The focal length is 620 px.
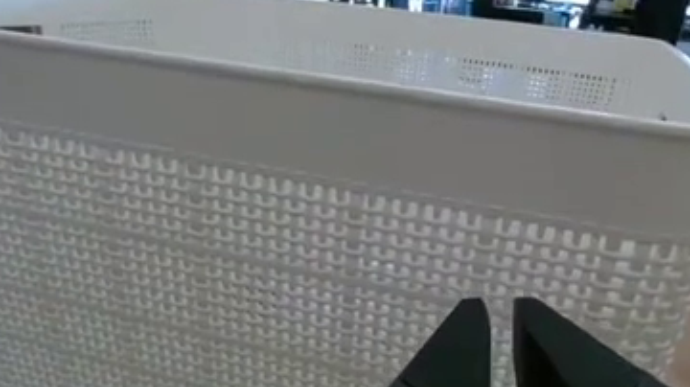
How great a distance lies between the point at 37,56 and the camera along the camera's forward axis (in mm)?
190

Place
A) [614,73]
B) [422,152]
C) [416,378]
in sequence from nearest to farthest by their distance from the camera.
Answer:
[416,378] → [422,152] → [614,73]

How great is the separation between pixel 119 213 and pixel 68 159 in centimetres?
2.2

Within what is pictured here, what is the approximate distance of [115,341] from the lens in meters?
0.22

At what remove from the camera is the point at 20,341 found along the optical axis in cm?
23.8

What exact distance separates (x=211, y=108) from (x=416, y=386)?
122 mm

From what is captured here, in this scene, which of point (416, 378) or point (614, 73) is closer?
point (416, 378)

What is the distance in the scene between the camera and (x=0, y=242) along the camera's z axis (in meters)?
0.22

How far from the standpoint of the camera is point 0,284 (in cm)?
23.1

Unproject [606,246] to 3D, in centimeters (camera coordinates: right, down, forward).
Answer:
(6.7, 1.3, 15.1)

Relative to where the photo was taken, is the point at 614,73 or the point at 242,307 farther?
the point at 614,73

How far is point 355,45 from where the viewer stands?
1.423 ft

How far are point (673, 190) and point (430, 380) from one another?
99mm

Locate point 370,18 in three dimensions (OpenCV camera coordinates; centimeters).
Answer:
(1.9, -11.8, 42.5)

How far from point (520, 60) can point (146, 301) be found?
28.3cm

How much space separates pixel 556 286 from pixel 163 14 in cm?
39.2

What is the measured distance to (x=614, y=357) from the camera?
0.08m

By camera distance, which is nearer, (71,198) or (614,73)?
(71,198)

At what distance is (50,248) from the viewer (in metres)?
0.22

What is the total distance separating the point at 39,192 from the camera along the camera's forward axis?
0.688 feet

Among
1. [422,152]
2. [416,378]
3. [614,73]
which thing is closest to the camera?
[416,378]

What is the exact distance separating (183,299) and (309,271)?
0.154 feet

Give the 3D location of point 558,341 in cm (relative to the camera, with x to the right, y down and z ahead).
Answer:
(3.0, 2.1, 8.2)
